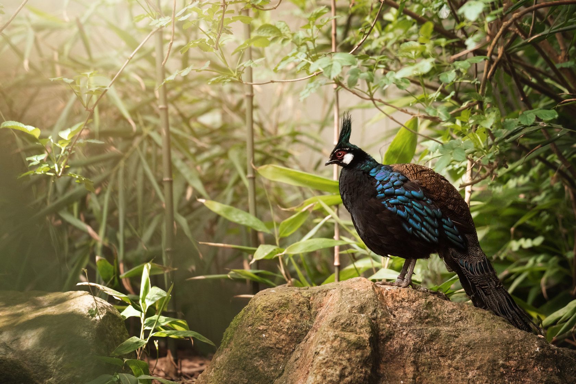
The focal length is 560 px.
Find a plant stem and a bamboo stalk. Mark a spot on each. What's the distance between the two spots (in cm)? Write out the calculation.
Plant stem: at (250, 150), depth ≈ 132.9 cm
Bamboo stalk: at (166, 175), depth ≈ 128.7 cm
Gap in the image plane ≈ 20.1 cm
Depth gap = 132.9 − 128.7 = 4.2 cm
Distance = √(gap in the image plane² + depth gap²) = √(20.1² + 4.2²) = 20.5 cm
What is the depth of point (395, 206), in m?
1.014
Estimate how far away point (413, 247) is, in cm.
102.1
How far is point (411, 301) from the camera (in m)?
0.990
